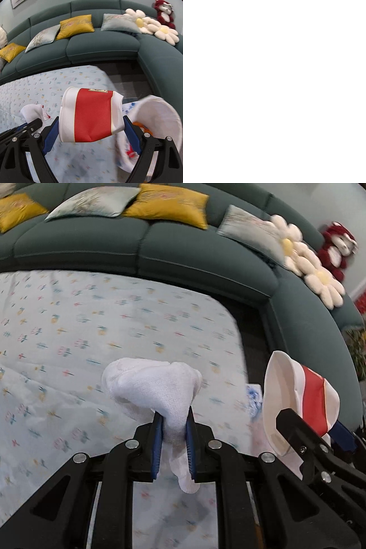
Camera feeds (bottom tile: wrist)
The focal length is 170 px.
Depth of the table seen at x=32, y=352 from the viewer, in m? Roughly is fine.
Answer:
about 0.20 m
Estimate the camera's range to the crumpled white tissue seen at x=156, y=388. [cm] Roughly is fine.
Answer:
about 9 cm
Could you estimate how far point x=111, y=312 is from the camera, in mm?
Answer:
about 274 mm
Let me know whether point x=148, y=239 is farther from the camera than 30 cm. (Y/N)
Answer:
Y
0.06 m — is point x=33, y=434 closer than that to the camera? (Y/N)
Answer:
N
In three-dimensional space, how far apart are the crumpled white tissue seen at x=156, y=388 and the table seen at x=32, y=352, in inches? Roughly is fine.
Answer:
about 10 in
